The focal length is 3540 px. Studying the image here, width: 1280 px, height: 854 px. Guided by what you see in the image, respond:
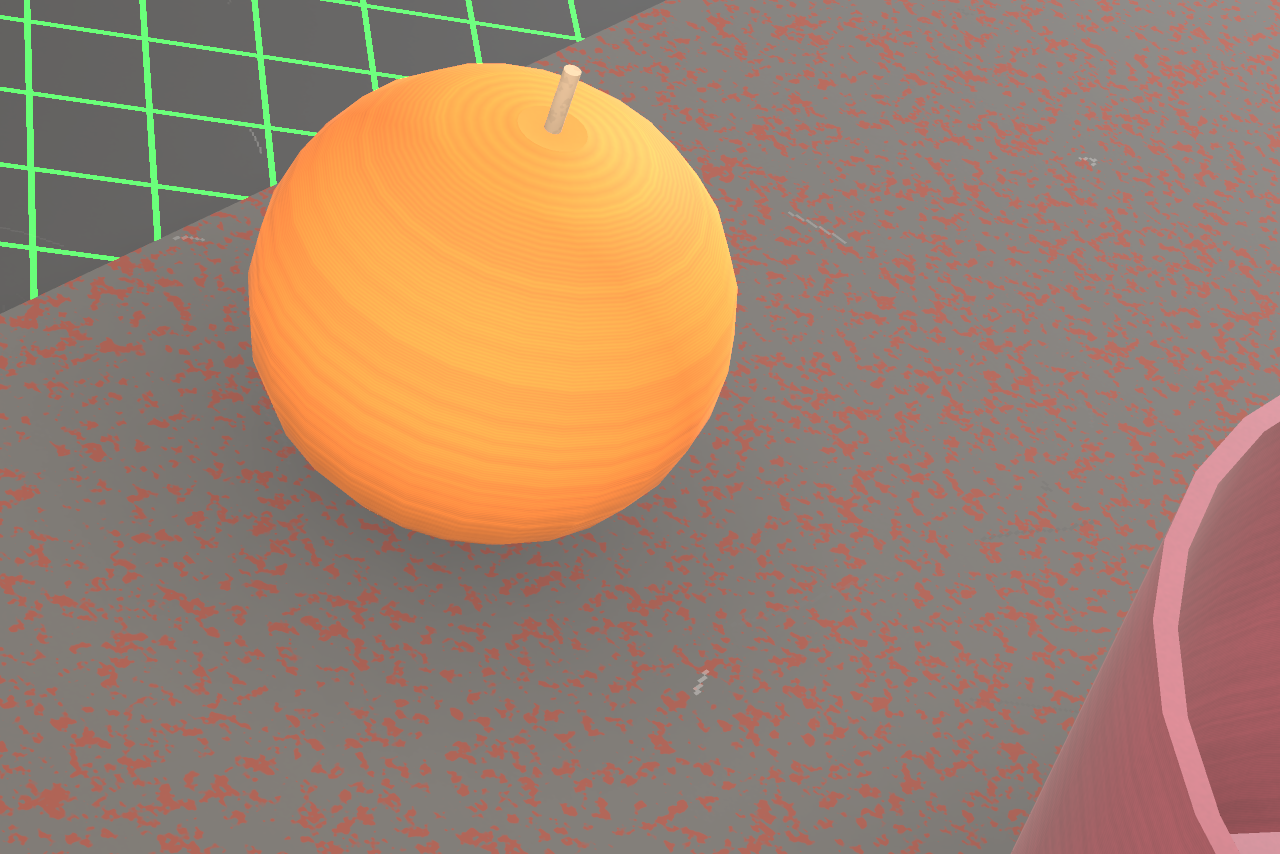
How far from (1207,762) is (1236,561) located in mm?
49

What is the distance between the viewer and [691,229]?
49.3 cm

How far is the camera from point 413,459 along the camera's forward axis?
48.4 centimetres

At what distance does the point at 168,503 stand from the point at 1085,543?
0.486 ft

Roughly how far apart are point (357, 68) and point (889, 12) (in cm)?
11.3

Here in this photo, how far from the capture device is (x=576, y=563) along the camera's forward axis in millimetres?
523

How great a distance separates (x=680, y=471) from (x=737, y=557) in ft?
0.062

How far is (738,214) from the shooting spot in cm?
60.0

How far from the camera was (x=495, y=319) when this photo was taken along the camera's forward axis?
0.475 metres

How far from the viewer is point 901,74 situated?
2.124 ft

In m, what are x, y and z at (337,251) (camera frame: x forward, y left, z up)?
(0.482, 0.041, 0.024)

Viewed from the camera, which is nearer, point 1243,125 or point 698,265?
point 698,265

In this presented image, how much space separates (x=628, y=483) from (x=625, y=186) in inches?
1.65

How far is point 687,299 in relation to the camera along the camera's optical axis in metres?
0.489

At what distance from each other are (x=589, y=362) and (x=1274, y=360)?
178 mm

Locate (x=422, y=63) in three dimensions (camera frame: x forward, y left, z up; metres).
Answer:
(0.609, 0.037, 0.062)

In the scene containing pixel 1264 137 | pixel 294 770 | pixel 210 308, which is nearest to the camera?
pixel 294 770

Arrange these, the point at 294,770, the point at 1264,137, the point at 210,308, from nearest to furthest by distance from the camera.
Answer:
the point at 294,770 < the point at 210,308 < the point at 1264,137

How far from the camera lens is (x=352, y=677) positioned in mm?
492

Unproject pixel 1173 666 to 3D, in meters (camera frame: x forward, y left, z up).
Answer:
(0.394, -0.059, -0.027)

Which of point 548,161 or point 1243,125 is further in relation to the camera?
point 1243,125

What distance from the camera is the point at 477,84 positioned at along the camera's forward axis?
1.626 feet

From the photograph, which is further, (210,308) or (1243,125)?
(1243,125)
